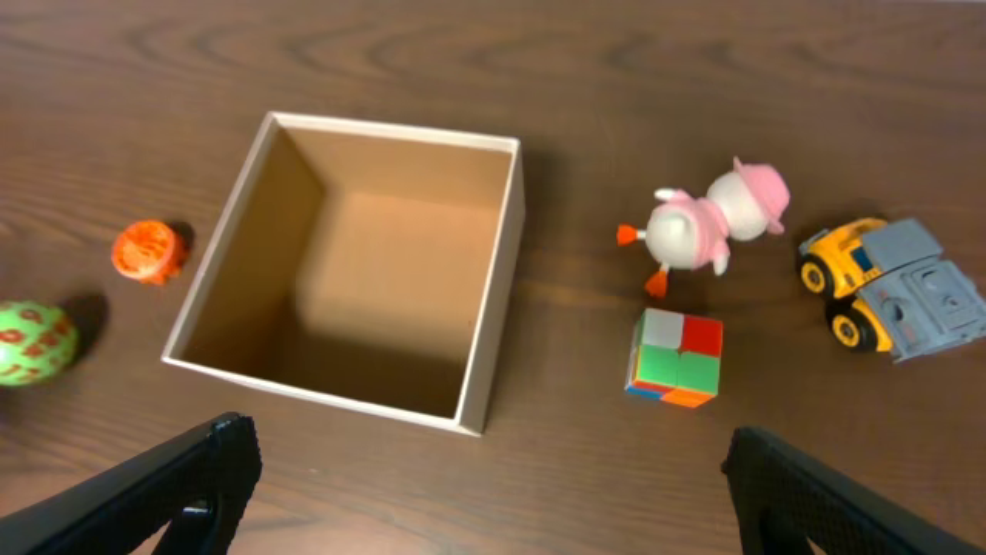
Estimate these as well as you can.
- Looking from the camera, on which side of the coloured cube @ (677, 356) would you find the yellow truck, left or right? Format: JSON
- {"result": "right"}
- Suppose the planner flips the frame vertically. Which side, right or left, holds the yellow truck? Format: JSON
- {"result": "right"}
